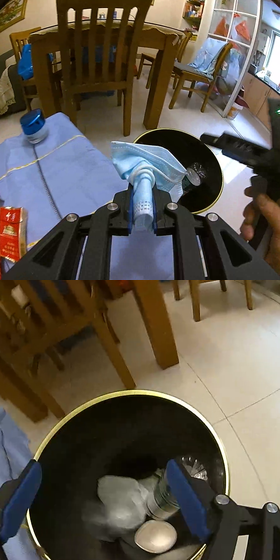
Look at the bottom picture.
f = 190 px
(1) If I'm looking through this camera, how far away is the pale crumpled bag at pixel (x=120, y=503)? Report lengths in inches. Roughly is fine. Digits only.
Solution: 14
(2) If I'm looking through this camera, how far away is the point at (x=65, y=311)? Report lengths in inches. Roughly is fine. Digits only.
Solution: 20
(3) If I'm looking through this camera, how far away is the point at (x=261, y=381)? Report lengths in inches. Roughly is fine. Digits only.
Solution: 28
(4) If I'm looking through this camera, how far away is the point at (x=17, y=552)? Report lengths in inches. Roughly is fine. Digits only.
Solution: 5
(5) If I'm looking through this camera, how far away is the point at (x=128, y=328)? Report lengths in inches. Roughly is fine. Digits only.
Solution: 47
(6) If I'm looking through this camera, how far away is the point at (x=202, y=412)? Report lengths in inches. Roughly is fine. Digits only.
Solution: 28
